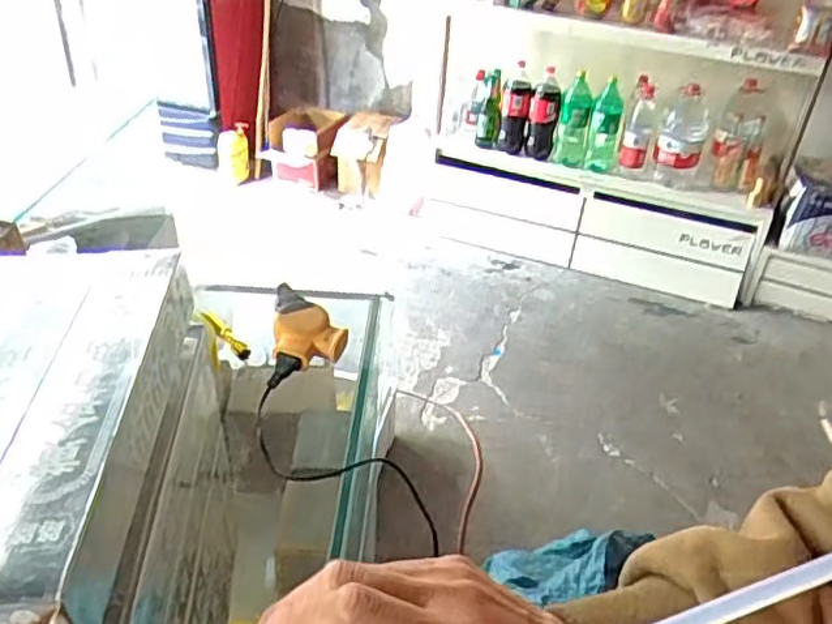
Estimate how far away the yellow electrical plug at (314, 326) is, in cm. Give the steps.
Opposite edges: (300, 295), (300, 369)
Physical span ≈ 7.9 cm
Span in the image = 369 − 295 = 74 px
Focal length ≈ 740 px
Distance = focal length × physical span ÷ span in the image = 740 × 7.9 ÷ 74 = 79.0 cm
